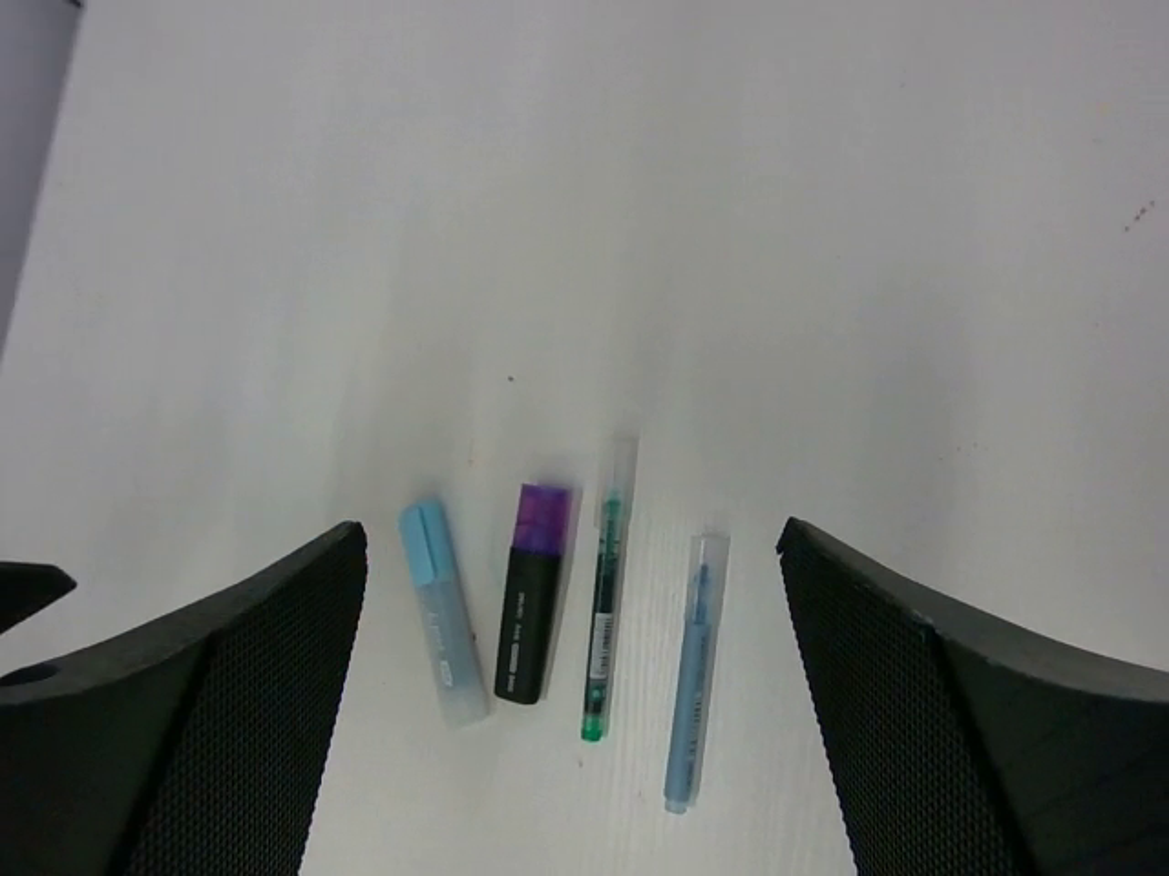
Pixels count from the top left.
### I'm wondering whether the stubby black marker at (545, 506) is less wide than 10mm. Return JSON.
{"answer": false}

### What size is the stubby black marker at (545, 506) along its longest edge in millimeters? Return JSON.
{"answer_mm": 104}

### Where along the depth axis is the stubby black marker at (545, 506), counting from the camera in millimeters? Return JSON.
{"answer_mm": 347}

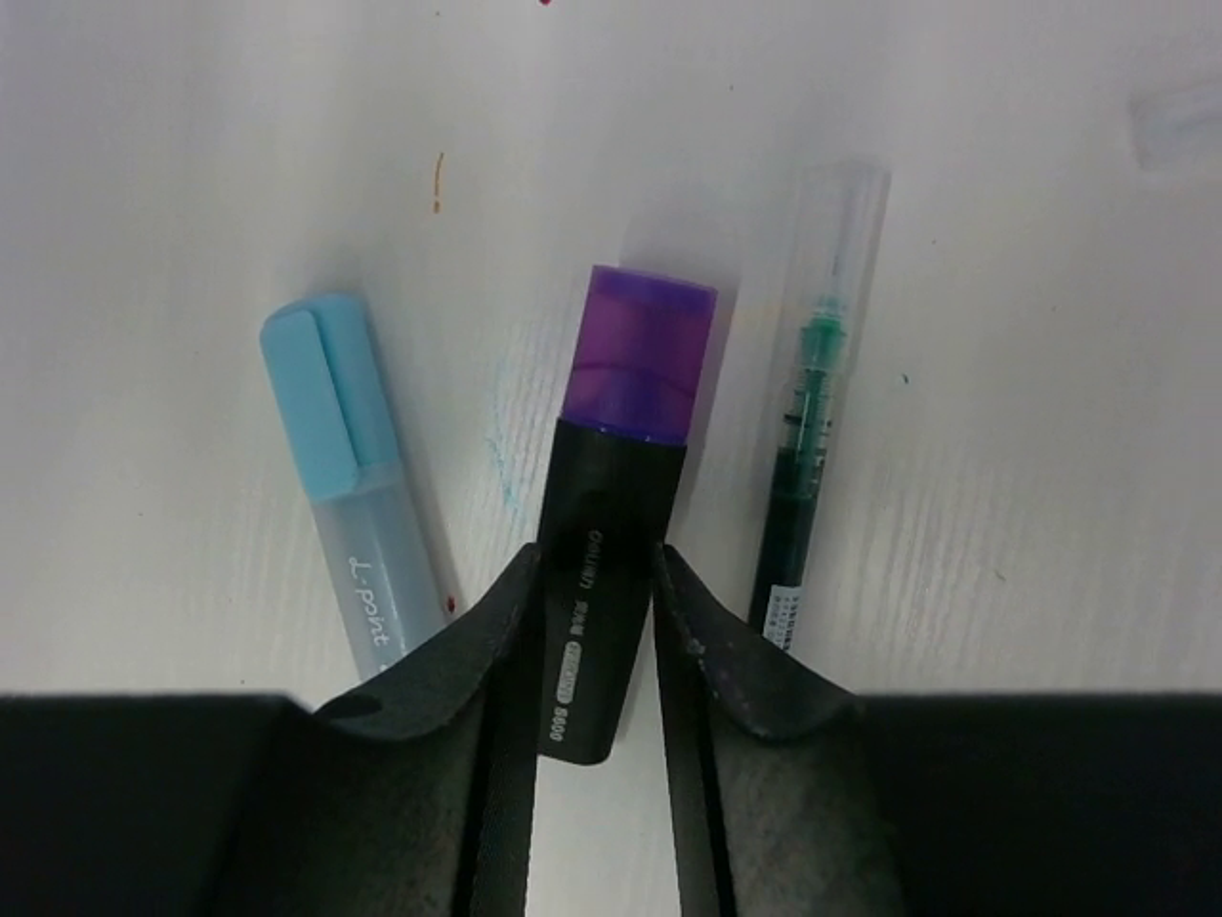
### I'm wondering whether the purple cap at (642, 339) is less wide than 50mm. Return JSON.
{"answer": true}

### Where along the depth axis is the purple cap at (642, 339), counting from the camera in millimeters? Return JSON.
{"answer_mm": 146}

